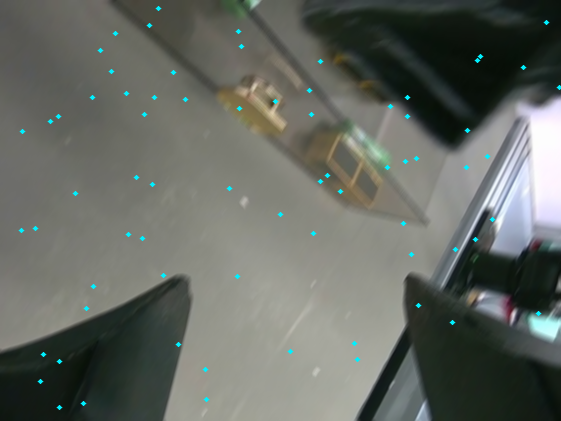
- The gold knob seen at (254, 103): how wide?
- I'd put it at 3.2 centimeters.
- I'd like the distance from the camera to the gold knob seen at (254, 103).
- Around 18.6 centimeters.
